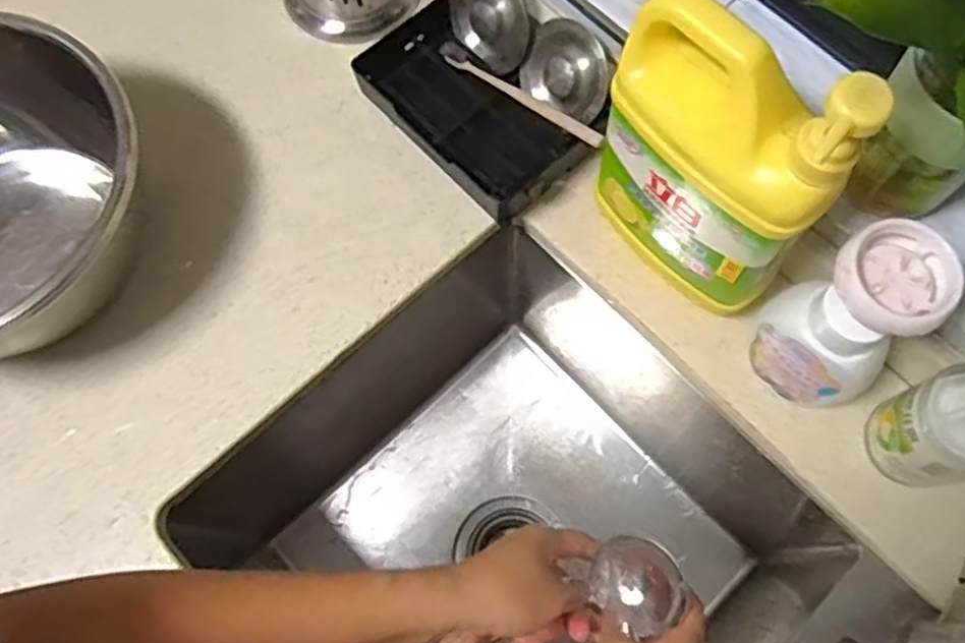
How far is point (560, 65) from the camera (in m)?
0.580
